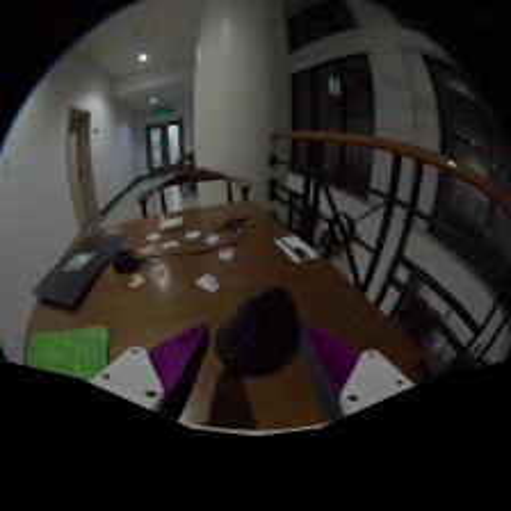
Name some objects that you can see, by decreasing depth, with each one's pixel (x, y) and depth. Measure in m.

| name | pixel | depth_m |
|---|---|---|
| wooden chair | [183, 176] | 1.184 |
| white paper card | [293, 240] | 0.460 |
| white sticker | [224, 254] | 0.410 |
| white sticker | [160, 274] | 0.346 |
| small black box | [124, 261] | 0.336 |
| white sticker | [208, 281] | 0.334 |
| white sticker | [138, 279] | 0.330 |

